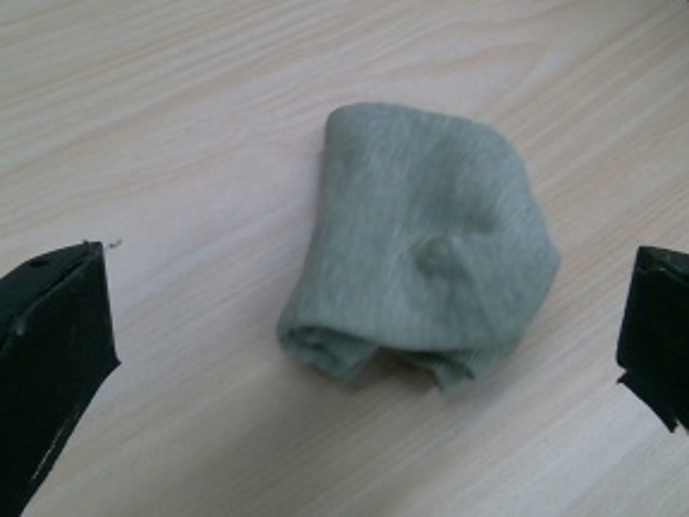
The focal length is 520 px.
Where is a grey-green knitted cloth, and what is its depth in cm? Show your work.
Position in the image: (429, 274)
Opposite edges: (314, 227), (551, 284)
Size in the image = sqrt((551 - 314)^2 + (284 - 227)^2) = 244 px
True size: about 7.1 cm
Depth = focal length * true size / size in the image = 520 * 7.1 / 244 = 15.1 cm
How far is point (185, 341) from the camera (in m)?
0.160
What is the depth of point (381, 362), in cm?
16.1
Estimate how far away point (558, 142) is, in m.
0.197
